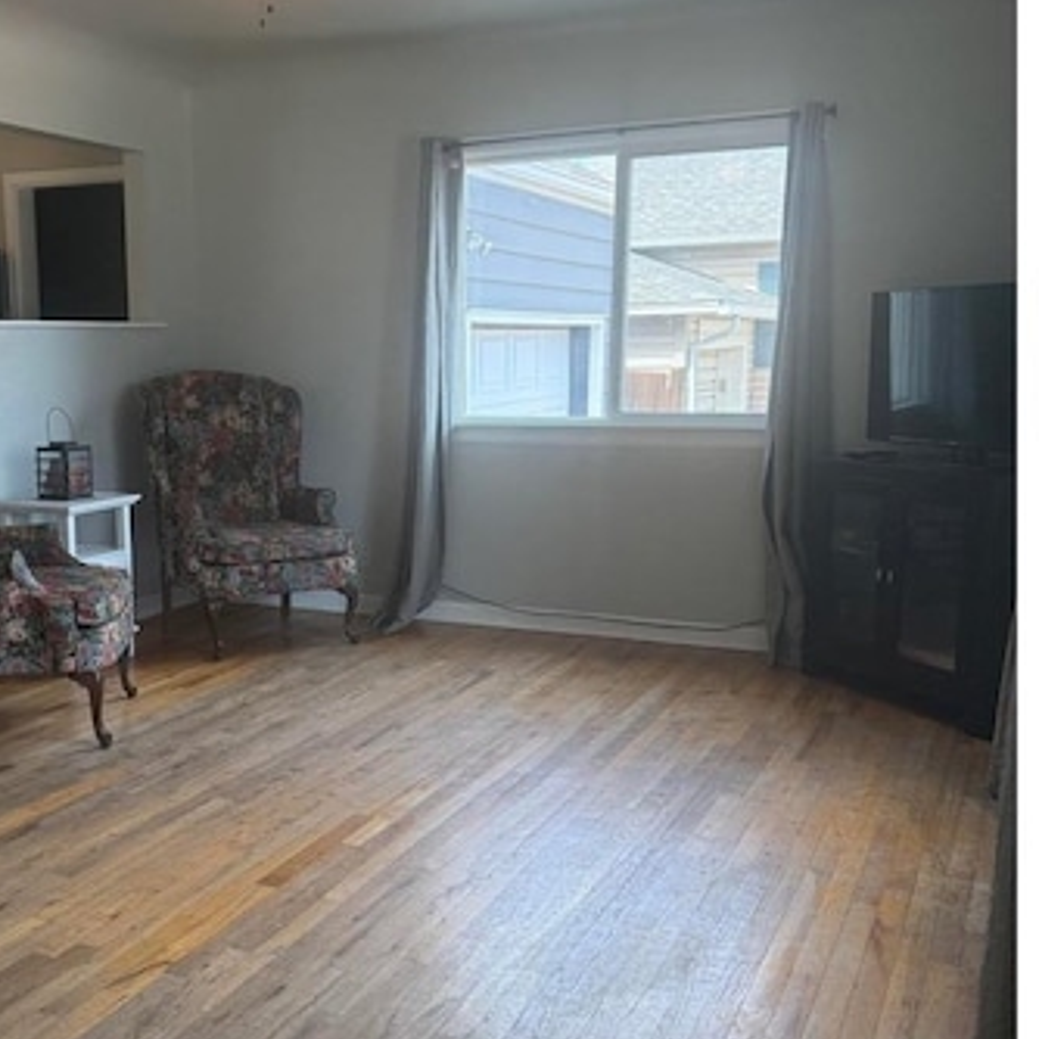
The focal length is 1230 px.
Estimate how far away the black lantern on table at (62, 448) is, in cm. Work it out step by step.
Edges: (61, 407), (64, 501)
Actual size ≈ 36.0 cm
Size in the image = √((64 − 61)² + (501 − 407)²) = 94 px
Distance from the camera = focal length × actual size / size in the image = 1230 × 36.0 / 94 = 471.1 cm
